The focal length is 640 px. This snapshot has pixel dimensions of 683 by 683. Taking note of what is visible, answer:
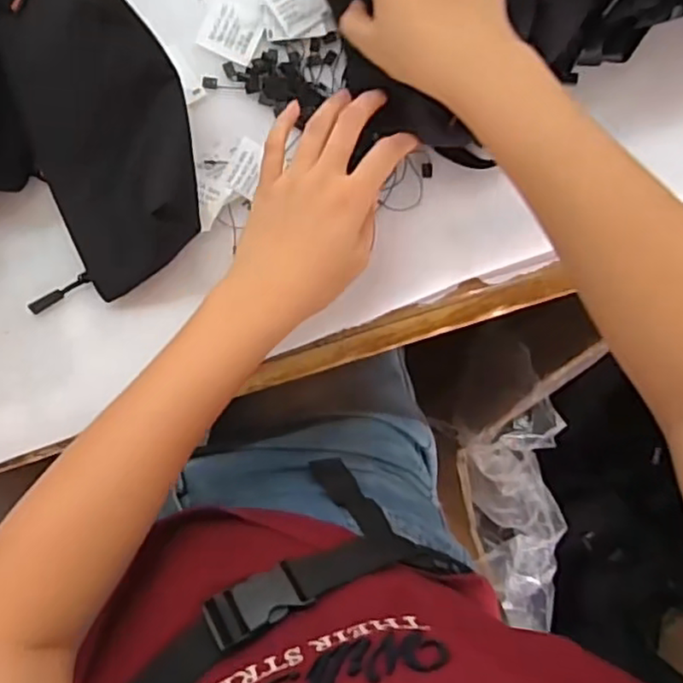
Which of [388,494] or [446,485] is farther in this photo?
[446,485]

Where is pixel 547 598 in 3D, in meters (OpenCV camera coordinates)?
(0.197, 0.253, 0.674)

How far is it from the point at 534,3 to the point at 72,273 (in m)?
0.338

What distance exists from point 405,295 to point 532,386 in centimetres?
24.8

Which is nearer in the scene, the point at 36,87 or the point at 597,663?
the point at 597,663

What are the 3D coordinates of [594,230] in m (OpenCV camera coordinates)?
(0.129, -0.059, 0.360)

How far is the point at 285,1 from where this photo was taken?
1.442 ft

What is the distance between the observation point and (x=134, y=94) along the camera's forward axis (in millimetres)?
382

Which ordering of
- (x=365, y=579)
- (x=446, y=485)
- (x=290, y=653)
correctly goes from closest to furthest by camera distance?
1. (x=290, y=653)
2. (x=365, y=579)
3. (x=446, y=485)

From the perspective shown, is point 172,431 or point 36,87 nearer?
point 172,431

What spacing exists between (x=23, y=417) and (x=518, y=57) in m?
0.376

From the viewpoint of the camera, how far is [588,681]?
0.270 meters

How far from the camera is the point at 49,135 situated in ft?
1.253

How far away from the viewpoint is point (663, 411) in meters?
0.347

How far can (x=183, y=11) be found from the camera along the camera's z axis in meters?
0.436

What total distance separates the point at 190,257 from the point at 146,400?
142 mm

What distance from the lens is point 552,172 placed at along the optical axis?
36.8 centimetres

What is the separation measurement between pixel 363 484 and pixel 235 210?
217 millimetres

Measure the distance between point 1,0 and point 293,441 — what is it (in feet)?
1.183

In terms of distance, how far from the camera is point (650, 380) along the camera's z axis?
349 mm

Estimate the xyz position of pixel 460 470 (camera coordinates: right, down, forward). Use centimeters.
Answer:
(11.3, 12.8, 66.4)

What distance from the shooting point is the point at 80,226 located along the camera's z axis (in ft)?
1.305

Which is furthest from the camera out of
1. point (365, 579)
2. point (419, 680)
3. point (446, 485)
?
point (446, 485)
